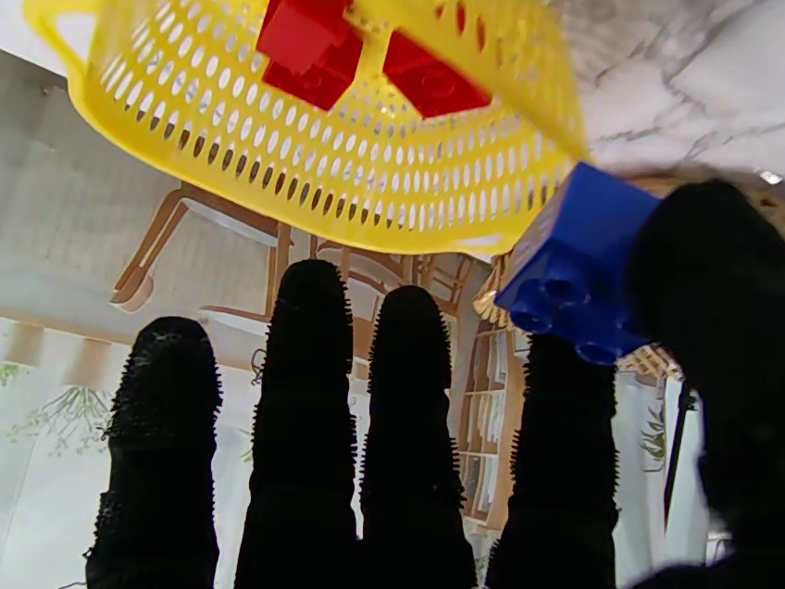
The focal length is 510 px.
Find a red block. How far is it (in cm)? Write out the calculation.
Position in the image: (438, 91)
Opposite edges: (386, 56), (464, 110)
Size in the image = sqrt((464 - 386)**2 + (110 - 56)**2) = 95 px
Actual size ~ 3.8 cm
Distance from the camera = focal length * actual size / size in the image = 510 * 3.8 / 95 = 20.4 cm
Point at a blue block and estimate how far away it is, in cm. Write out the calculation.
Position in the image: (562, 294)
Opposite edges: (561, 337), (633, 186)
Size in the image = sqrt((633 - 561)**2 + (337 - 186)**2) = 167 px
Actual size ~ 2.9 cm
Distance from the camera = focal length * actual size / size in the image = 510 * 2.9 / 167 = 8.9 cm
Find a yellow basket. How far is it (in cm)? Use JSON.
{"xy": [393, 181], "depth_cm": 26.2}
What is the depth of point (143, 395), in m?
0.095
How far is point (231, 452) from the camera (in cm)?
58.9
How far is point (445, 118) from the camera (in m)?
0.236
